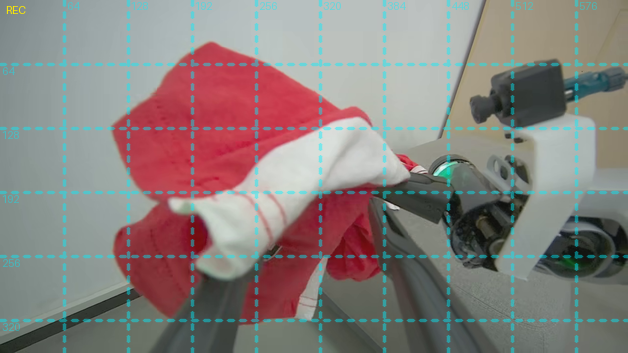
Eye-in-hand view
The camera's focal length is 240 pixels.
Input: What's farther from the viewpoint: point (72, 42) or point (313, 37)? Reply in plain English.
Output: The more distant is point (313, 37).
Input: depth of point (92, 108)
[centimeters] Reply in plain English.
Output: Point (92, 108) sits about 42.4 cm away.
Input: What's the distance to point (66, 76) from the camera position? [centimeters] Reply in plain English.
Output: Somewhere near 38.4 cm.
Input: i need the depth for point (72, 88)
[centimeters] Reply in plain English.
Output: 39.5 cm, roughly.
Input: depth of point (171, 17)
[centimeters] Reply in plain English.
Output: Close to 45.0 cm.
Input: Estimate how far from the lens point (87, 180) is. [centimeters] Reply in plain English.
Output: It's roughly 46.0 cm from the lens.
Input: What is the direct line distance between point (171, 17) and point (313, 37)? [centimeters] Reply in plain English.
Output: It's about 37.3 cm.
